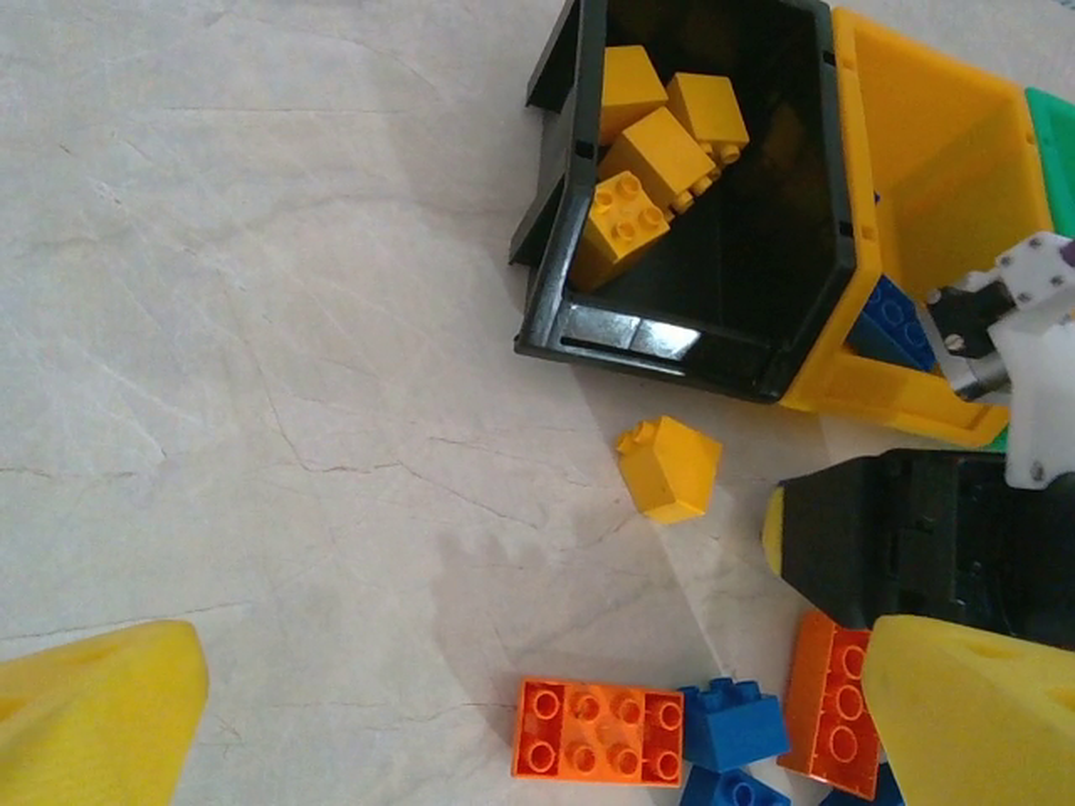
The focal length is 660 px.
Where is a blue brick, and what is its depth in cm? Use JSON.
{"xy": [733, 722], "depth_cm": 23.4}
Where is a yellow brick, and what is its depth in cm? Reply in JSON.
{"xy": [632, 91], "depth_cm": 30.4}
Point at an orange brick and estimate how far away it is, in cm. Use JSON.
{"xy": [580, 731], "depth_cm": 22.7}
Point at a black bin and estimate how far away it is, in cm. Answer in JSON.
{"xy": [726, 306], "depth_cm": 32.0}
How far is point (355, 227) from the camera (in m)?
0.278
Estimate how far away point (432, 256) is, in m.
0.285
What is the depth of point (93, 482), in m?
0.219
